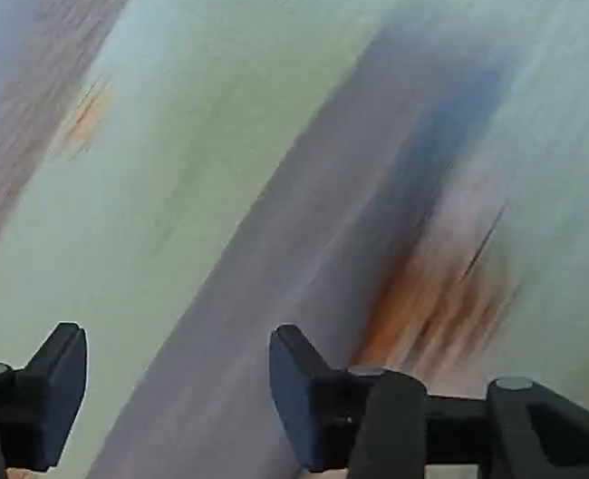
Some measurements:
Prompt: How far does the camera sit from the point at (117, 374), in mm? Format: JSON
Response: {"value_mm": 393}

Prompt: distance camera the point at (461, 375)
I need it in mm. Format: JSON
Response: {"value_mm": 210}

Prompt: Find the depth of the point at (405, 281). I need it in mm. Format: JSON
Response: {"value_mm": 246}

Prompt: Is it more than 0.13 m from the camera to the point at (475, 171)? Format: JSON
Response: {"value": true}

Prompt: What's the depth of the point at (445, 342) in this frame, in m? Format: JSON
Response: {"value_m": 0.221}

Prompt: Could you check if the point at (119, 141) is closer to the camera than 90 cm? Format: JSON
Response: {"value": true}

